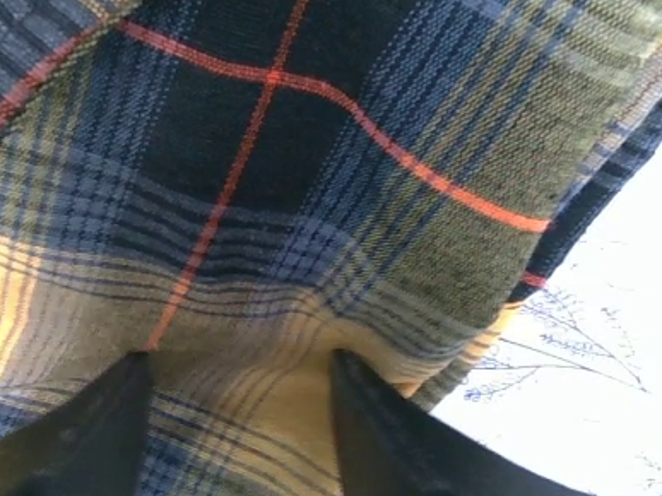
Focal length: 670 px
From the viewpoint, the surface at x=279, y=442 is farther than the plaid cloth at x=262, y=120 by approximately 3.3 cm.
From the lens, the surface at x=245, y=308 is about 13.1 cm away.
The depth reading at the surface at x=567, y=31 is 9.8 cm.
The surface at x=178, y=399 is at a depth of 14.2 cm.
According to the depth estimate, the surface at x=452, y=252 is 11.6 cm from the camera.
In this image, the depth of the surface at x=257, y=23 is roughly 10.4 cm.
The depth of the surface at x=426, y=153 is 10.9 cm.
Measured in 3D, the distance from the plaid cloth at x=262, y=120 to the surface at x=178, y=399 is 6.5 cm.
